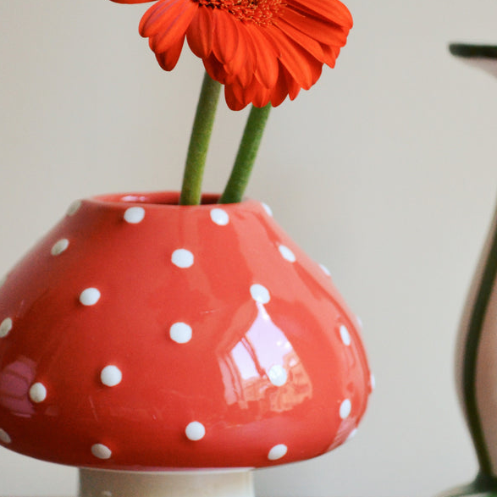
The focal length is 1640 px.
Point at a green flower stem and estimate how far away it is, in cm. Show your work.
Pixel: (200, 141)
Endpoints: (187, 205), (212, 79)
Size in pixels = √((212 - 187)² + (205 - 79)²) = 128 px
Physical size ≈ 4.7 cm
Distance = focal length · physical size / size in pixels = 1640 · 4.7 / 128 = 60.2 cm
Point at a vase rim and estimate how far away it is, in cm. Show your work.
Pixel: (162, 200)
Endpoints: (85, 200), (257, 203)
Size in pixels = √((257 - 85)² + (203 - 200)²) = 172 px
Physical size ≈ 6.9 cm
Distance = focal length · physical size / size in pixels = 1640 · 6.9 / 172 = 65.8 cm
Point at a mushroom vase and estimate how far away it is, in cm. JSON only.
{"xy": [165, 416], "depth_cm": 56.5}
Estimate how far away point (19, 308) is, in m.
0.598
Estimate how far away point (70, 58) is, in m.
0.808
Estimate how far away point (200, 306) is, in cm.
57.8
